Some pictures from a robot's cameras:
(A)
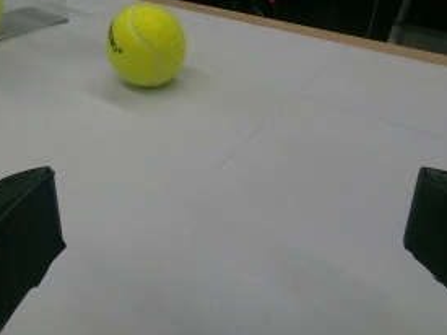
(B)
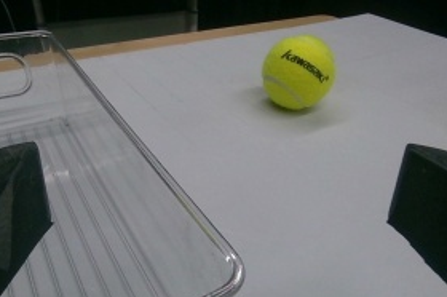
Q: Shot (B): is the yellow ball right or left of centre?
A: right
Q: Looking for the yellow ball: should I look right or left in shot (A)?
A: left
